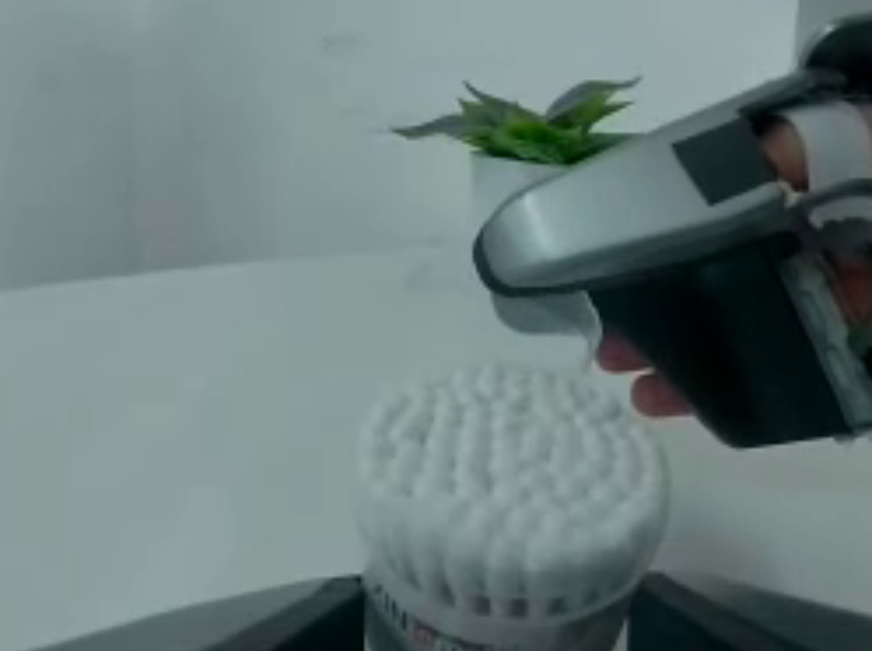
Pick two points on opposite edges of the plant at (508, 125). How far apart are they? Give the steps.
Physical span ≈ 15.4 cm
Endpoints: (397, 130), (603, 122)
Span in pixels = √((603 - 397)² + (130 - 122)²) = 206 px
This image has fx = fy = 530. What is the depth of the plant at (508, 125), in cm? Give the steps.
Distance = focal length × physical span / span in pixels = 530 × 15.4 / 206 = 39.6 cm
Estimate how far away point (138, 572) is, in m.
0.137
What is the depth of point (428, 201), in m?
0.624
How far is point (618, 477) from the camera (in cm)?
8.2
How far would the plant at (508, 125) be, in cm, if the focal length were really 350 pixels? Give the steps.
Distance = focal length × physical span / span in pixels = 350 × 15.4 / 206 = 26.2 cm
